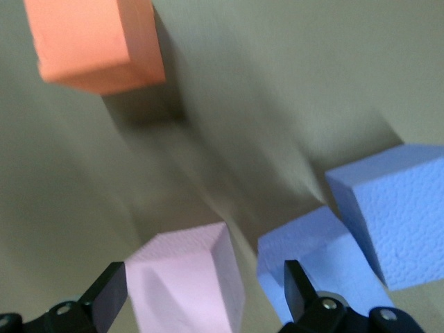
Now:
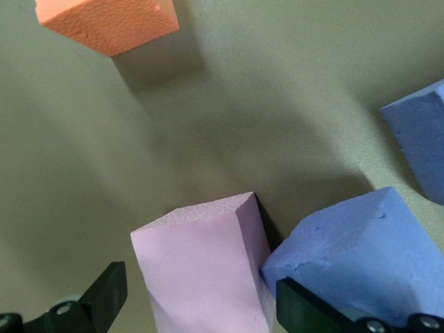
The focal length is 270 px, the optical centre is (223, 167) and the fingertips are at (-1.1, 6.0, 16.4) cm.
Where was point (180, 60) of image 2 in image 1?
[163, 108]
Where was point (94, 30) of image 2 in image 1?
[89, 80]
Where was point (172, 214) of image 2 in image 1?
[156, 244]
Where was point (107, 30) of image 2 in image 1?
[100, 80]
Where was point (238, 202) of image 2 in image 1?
[212, 237]
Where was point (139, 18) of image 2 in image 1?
[130, 75]
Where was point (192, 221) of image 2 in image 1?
[174, 256]
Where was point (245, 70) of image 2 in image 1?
[220, 125]
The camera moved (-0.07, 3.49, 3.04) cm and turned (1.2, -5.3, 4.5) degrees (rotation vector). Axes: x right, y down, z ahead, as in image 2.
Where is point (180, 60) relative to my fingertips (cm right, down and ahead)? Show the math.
Match in image 1: (163, 108)
Lens distortion: small
Without the rotation = (163, 108) rotated by (-1.2, 5.3, -4.5) degrees = (185, 119)
Shift in y = 119 − 60 = 59 px
Pixels from centre = 119 − 167 = -48 px
Depth = (focal length × move down − pixels from centre × move ahead) ÷ shift = (270 × 3.49 − (-48) × 3.04) ÷ 59 = (942.3 − (-145.92)) ÷ 59 = 1088.22 ÷ 59 = 18.4 cm
Right of the camera = (x − centre x) × depth ÷ focal length = (180 − 223) × 18.4 ÷ 270 = -2.9 cm
Down from the camera = (y − centre y) × depth ÷ focal length = (60 − 167) × 18.4 ÷ 270 = -7.3 cm
From the fingertips = (right, down, depth) − fingertips = (-2.9, -7.3, 18.4) − (-1.1, 6.0, 16.4) = (-1.8, -13.3, 2.0) cm
Between the fingers? no
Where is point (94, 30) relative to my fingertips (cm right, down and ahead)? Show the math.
Match in image 1: (89, 80)
Lens distortion: small
Without the rotation = (89, 80) rotated by (-1.2, 5.3, -4.5) degrees = (114, 99)
Shift in y = 99 − 30 = 69 px
Pixels from centre = 99 − 167 = -68 px
Depth = (focal length × move down − pixels from centre × move ahead) ÷ shift = (270 × 3.49 − (-68) × 3.04) ÷ 69 = (942.3 − (-206.72)) ÷ 69 = 1149.02 ÷ 69 = 16.7 cm
Right of the camera ≈ -8.1 cm
Down from the camera ≈ -8.6 cm
From the fingertips = (right, down, depth) − fingertips = (-8.1, -8.6, 16.7) − (-1.1, 6.0, 16.4) = (-7.0, -14.6, 0.3) cm
Between the fingers? no
